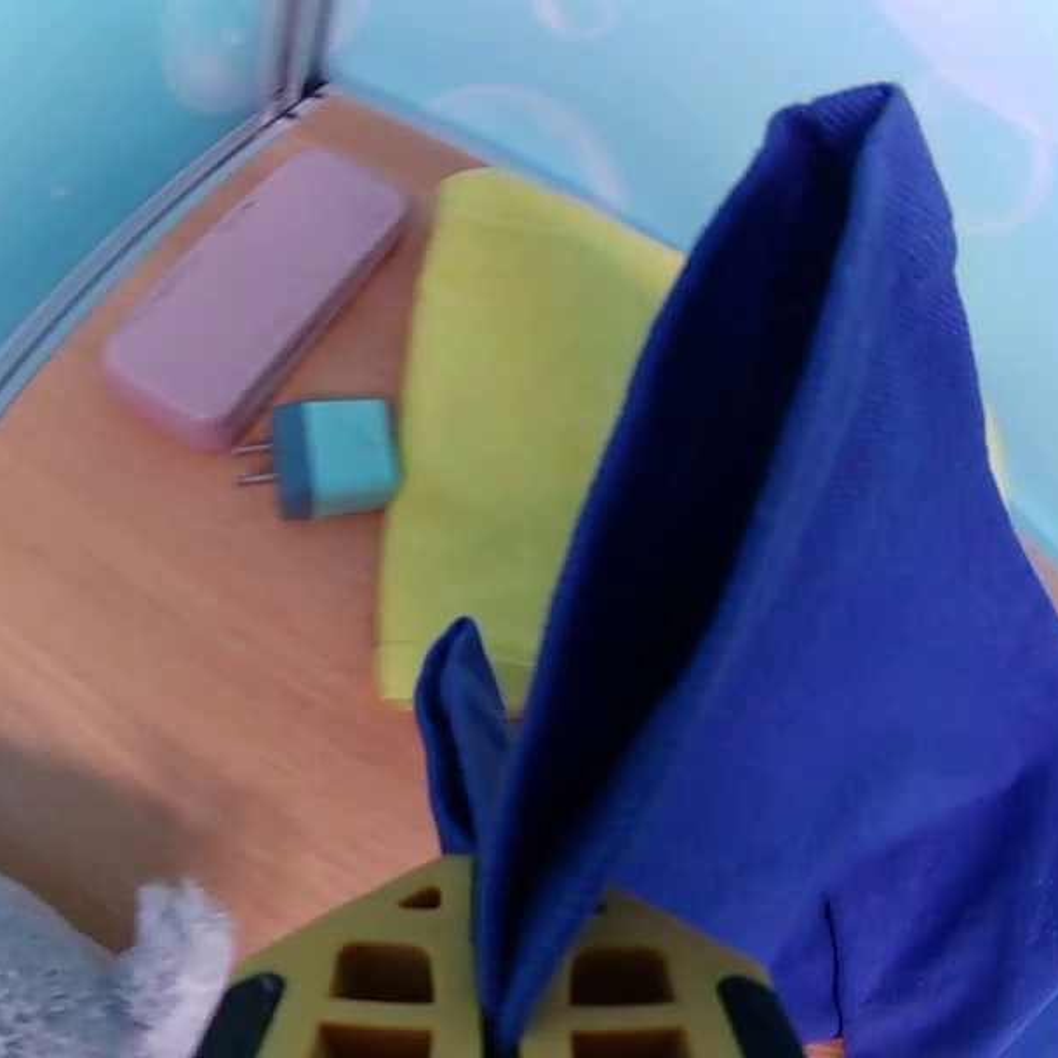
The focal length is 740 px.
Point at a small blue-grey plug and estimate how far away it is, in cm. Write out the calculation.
Pixel: (334, 456)
Opposite edges: (310, 400), (323, 518)
Size in pixels = sqrt((323 - 310)**2 + (518 - 400)**2) = 119 px
Physical size ~ 4.6 cm
Depth = focal length * physical size / size in pixels = 740 * 4.6 / 119 = 28.6 cm
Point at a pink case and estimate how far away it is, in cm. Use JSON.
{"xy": [256, 296], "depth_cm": 28.7}
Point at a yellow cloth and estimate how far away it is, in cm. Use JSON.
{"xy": [517, 401], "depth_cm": 30.8}
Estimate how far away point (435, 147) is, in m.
0.389
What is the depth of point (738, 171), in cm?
38.1
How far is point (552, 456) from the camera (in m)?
0.301
